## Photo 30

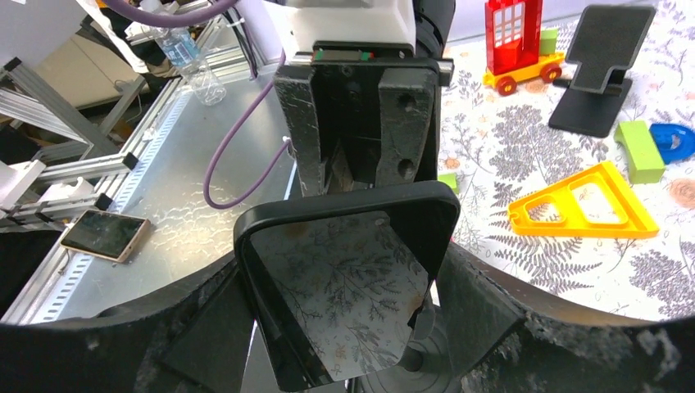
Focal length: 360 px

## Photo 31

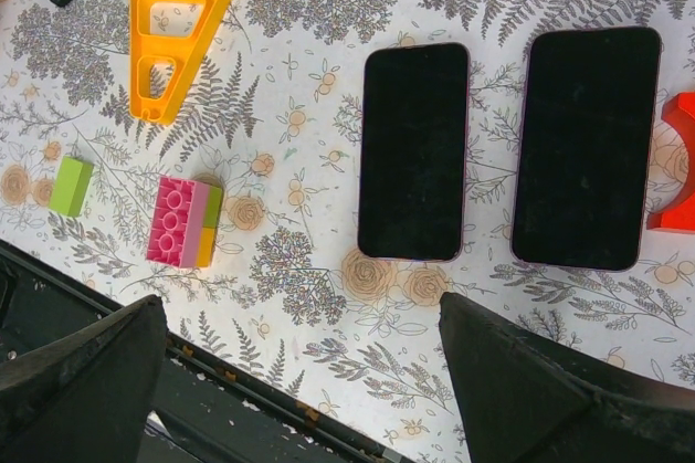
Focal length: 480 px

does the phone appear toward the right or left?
Right.

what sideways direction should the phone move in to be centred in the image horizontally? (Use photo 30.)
Right.

